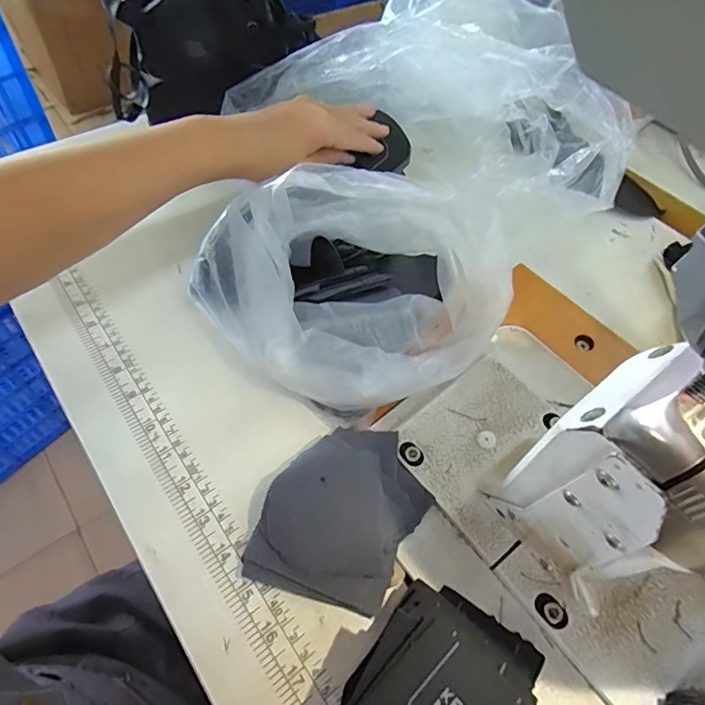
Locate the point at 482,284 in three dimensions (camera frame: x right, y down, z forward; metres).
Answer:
(0.087, -0.046, 0.324)

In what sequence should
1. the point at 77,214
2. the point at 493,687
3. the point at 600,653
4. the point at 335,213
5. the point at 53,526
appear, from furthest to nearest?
the point at 53,526 > the point at 335,213 > the point at 77,214 > the point at 600,653 > the point at 493,687

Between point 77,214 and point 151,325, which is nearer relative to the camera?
point 77,214

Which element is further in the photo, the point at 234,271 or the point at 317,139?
the point at 317,139

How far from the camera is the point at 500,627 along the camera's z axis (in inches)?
10.39

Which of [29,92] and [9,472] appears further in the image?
[9,472]

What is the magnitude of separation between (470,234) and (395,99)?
0.210m

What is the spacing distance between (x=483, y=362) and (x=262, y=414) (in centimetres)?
15.8

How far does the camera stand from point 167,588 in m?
0.274

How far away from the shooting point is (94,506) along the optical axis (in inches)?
39.28

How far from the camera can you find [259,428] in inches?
13.02

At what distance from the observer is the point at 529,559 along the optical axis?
0.272m

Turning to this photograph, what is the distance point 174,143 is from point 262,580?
283 millimetres

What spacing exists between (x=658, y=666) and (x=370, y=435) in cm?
19.1

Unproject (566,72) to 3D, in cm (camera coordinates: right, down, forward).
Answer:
(17.2, -22.5, 38.6)

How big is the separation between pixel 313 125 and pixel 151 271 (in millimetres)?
180

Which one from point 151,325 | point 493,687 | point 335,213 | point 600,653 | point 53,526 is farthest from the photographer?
point 53,526

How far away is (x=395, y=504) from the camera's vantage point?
287 millimetres

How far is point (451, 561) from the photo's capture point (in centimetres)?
28.3

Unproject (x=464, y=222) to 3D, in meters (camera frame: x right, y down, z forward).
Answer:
(0.080, -0.093, 0.344)

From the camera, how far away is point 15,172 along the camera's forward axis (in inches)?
10.83

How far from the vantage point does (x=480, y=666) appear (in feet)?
0.689

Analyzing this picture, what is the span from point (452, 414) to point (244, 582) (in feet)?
0.533
